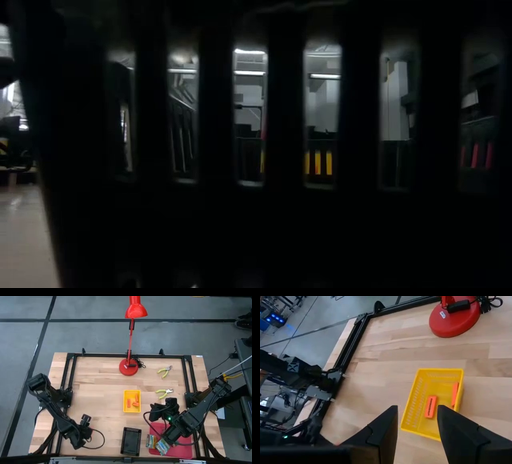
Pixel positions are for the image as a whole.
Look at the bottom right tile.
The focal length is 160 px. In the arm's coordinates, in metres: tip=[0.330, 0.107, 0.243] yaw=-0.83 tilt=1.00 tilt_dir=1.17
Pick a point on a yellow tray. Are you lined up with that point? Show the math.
Yellow tray: at (416, 403)
Spot straight below the gripper: (484, 452)
Offset right in the image ≈ -0.124 m
Offset up in the image ≈ 0.115 m
Image right, in the arm's axes = (cos(yaw), sin(yaw)) = (cos(-0.83), sin(-0.83)) = (0.675, -0.738)
Image up, in the arm's axes = (-sin(yaw), cos(yaw)) = (0.738, 0.675)
Move = offset right × image right + offset up × image up = -0.124 × (0.675, -0.738) + 0.115 × (0.738, 0.675) = (0.001, 0.169) m
Goal = tip + move = (0.330, 0.107) + (0.001, 0.169) = (0.331, 0.276) m
Length of the move = √(0.001² + 0.169²) = 0.169 m
Lined up (within 0.02 m)? 0.169 ≥ 0.02, so no
